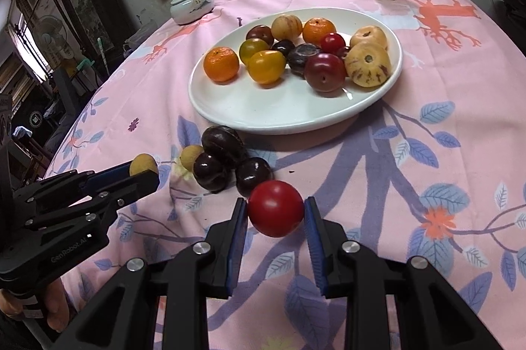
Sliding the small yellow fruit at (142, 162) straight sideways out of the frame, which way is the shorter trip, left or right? left
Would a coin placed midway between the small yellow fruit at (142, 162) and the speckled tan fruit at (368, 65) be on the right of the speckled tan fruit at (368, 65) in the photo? no
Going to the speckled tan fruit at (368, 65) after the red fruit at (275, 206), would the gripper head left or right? right
